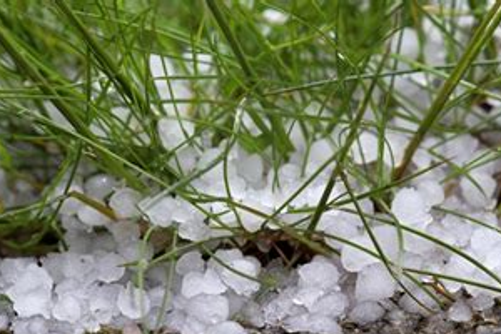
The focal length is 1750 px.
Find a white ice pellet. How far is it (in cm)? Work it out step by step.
Location: (313, 324)
Opposite edges: (284, 323), (341, 329)
Span in pixels = √((341 − 284)² + (329 − 323)²) = 57 px
Actual span ≈ 1.2 cm
Distance = focal length × actual span ÷ span in pixels = 1750 × 1.2 ÷ 57 = 36.8 cm
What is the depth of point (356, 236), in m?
0.385
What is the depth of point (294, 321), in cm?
37.0
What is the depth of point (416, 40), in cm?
45.9
